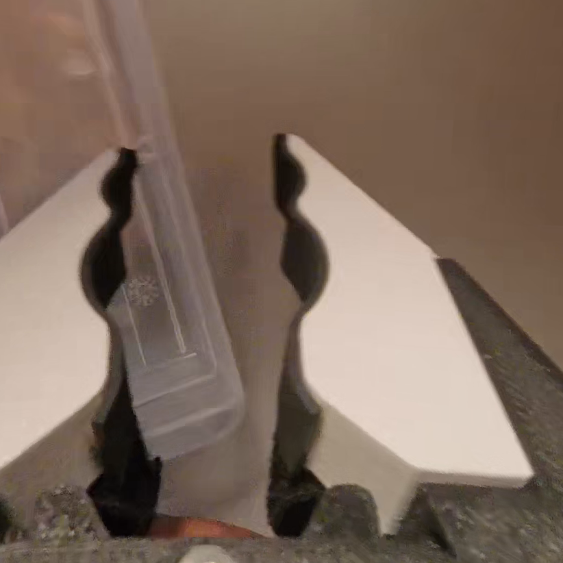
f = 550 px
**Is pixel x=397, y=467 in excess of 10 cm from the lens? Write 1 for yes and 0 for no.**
0

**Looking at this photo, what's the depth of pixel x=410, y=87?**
About 19.4 cm

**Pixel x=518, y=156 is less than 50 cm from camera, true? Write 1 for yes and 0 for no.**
1

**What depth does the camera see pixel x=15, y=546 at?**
About 5.4 cm

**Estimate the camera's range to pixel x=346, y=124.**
About 18.7 cm

